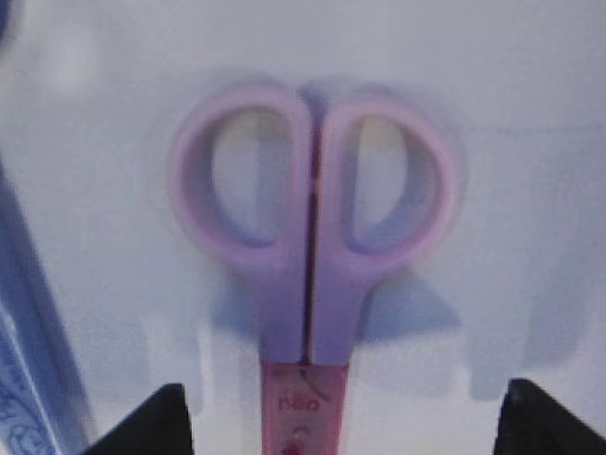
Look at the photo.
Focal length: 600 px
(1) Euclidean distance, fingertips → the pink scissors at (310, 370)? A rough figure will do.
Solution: 0.01 metres
